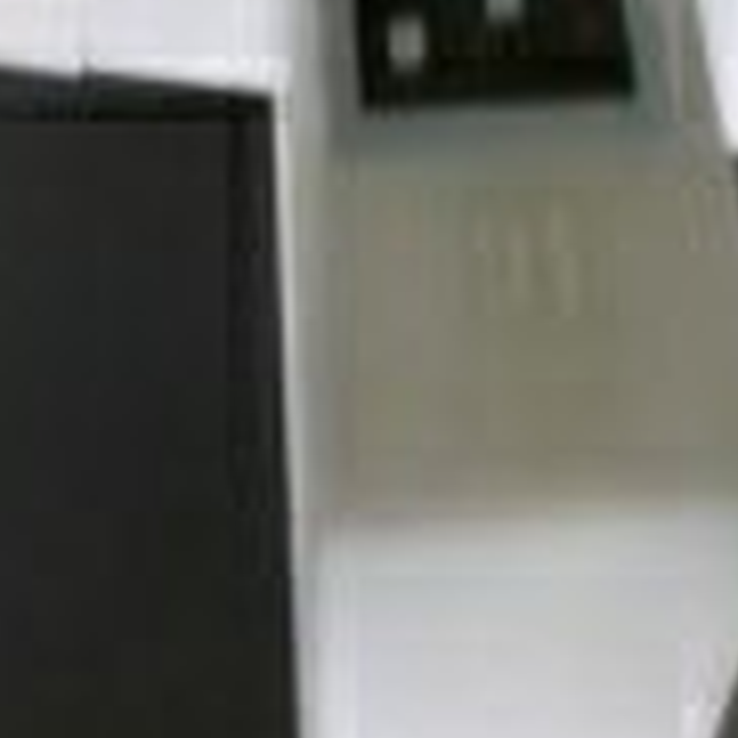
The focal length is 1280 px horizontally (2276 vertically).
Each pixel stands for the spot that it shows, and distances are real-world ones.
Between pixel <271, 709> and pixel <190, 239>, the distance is 9.2cm.
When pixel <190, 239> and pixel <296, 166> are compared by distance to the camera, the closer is pixel <296, 166>.
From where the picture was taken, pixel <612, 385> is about 8.4cm away.
